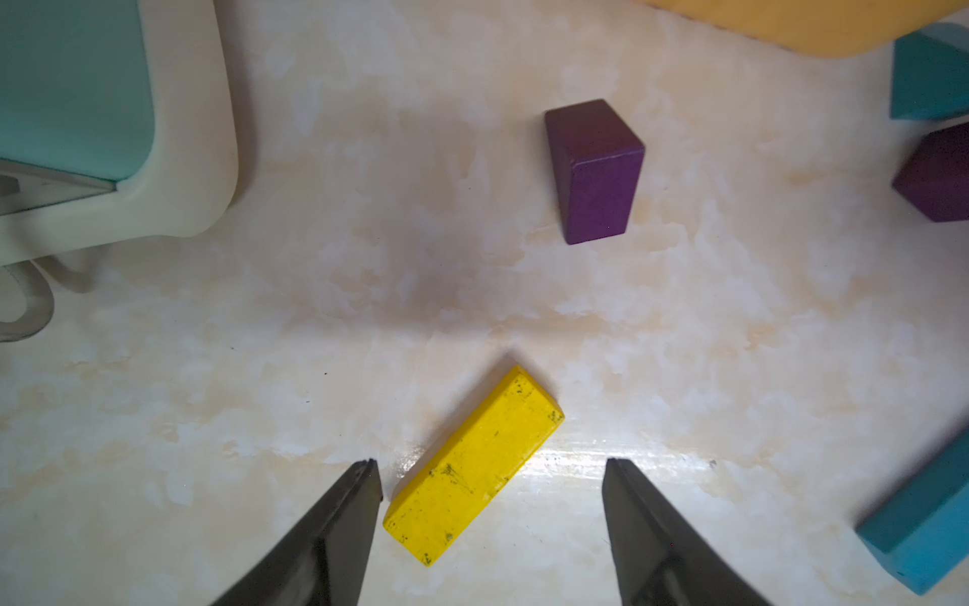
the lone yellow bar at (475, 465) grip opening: 3.1 centimeters.
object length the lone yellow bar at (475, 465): 9.1 centimeters.
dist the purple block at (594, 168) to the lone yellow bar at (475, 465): 12.7 centimeters.
